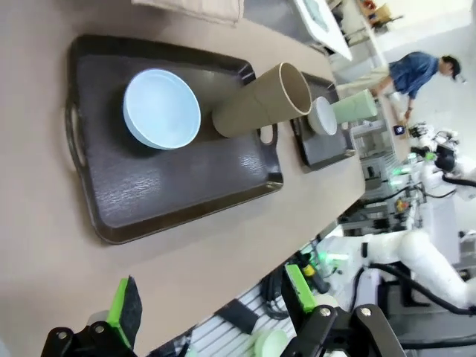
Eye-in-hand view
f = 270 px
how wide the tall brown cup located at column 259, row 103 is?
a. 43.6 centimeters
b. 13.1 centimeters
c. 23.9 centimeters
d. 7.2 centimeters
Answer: d
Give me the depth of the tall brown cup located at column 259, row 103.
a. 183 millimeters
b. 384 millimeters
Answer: b
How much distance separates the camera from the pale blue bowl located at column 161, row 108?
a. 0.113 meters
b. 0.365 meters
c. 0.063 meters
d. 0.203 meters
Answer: b
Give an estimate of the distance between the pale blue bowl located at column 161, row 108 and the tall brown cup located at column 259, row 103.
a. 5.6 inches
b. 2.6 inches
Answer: a
